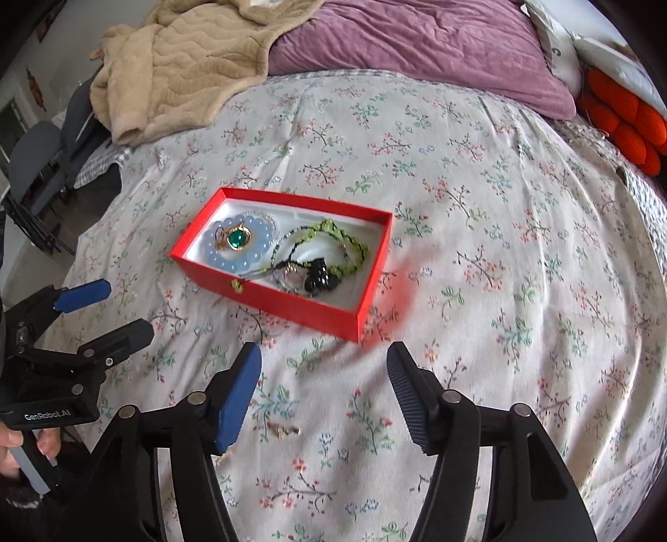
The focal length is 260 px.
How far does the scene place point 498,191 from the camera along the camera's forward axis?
0.253 meters

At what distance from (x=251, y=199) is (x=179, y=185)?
0.213 m

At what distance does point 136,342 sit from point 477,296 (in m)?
0.268

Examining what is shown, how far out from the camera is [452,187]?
0.865 feet

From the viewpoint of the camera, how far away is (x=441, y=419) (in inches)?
2.70

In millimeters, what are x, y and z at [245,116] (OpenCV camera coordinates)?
(-147, -301, 380)

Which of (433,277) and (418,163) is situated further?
(418,163)

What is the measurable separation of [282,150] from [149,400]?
36.9cm

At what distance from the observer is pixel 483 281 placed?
209mm

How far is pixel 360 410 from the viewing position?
0.579ft

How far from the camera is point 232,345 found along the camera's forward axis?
216 mm

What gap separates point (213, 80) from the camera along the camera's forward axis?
1.527ft

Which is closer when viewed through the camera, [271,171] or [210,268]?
[210,268]

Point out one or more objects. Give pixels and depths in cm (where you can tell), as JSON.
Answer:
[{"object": "orange cushion", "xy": [624, 128]}, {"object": "purple pillow", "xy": [417, 45]}, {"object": "pale blue bead bracelet", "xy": [227, 262]}, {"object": "red box", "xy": [291, 311], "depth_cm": 19.3}, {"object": "green bead strand", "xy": [333, 233]}, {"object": "chair", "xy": [37, 166]}]

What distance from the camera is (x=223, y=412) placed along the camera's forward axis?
2.77 inches

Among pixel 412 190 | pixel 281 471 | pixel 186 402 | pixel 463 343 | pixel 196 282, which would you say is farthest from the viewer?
pixel 412 190

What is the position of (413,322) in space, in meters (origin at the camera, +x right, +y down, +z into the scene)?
(0.071, 0.033, 0.199)

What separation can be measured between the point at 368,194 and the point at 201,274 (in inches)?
7.83
